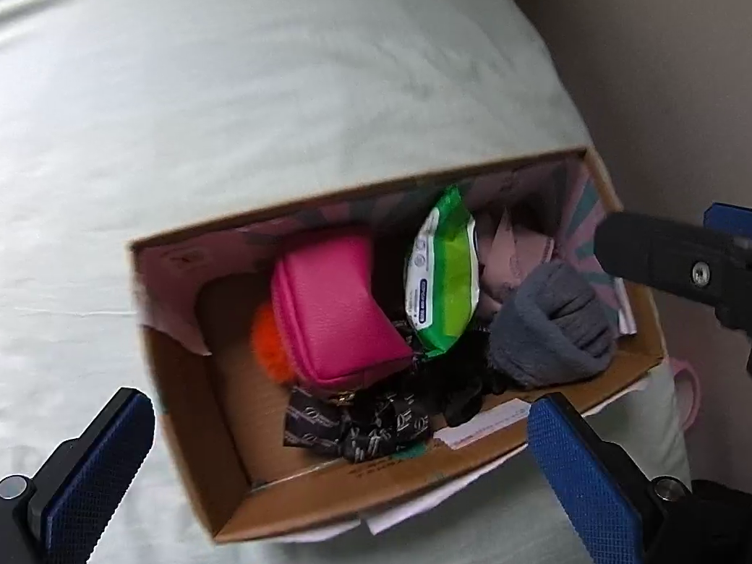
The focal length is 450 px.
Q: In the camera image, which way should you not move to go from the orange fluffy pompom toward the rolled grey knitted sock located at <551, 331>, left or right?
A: Left.
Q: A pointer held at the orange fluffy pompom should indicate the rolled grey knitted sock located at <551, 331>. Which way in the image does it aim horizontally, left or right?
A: Right.
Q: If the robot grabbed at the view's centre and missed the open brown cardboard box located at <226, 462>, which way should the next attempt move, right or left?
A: Left.
